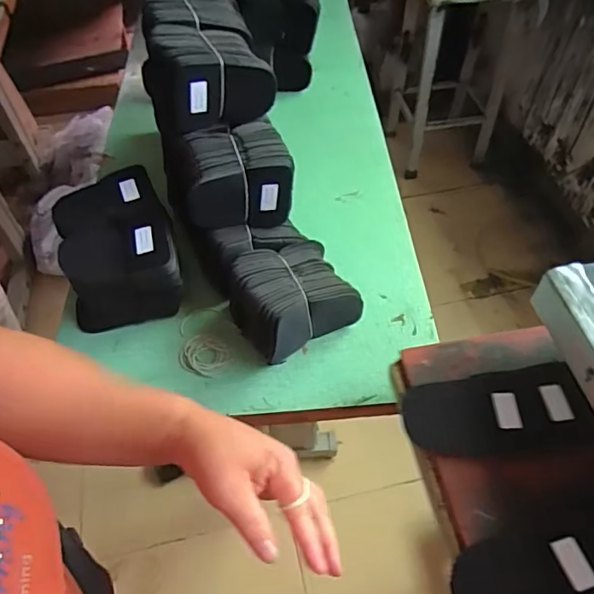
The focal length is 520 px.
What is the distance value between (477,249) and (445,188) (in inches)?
14.08

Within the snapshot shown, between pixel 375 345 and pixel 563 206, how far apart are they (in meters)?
1.25

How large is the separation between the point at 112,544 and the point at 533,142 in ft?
5.86

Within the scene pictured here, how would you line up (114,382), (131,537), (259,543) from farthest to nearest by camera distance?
(131,537) > (114,382) > (259,543)

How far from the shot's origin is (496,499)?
0.51m

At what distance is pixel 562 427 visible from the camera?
53.5 centimetres

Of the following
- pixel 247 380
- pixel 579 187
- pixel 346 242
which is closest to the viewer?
pixel 247 380

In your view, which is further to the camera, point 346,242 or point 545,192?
point 545,192

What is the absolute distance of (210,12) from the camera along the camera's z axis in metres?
0.74

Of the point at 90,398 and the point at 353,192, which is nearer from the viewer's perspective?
the point at 90,398

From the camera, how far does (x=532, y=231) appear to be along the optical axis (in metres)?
1.67

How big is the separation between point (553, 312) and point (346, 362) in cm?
26.3

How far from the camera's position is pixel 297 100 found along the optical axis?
1069mm

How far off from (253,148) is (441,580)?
3.342 ft

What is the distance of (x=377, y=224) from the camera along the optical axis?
83.0 centimetres

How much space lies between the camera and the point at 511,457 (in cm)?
52.9

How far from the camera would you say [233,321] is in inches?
28.76

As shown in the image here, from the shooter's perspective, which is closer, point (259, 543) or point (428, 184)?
point (259, 543)

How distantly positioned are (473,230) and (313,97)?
3.037ft

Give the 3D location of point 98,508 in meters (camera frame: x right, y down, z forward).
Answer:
(-0.484, 0.516, 1.269)

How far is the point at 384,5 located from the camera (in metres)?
2.24

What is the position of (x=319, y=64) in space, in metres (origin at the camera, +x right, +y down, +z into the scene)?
(0.047, -0.487, 1.090)

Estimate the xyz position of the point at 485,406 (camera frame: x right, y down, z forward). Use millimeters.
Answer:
(202, 118, 558)
